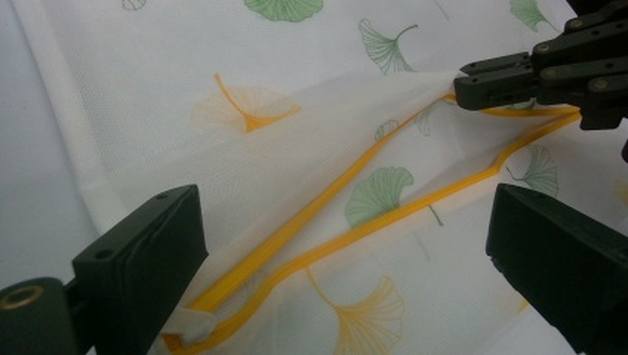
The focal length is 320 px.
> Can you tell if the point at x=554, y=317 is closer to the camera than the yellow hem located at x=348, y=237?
yes
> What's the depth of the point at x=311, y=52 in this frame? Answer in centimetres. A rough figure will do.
19
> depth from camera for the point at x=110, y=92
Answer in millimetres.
146
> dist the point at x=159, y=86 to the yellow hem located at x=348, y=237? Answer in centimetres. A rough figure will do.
12
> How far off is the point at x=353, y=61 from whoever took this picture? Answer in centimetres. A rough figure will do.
20
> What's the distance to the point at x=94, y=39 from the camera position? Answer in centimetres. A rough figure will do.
15
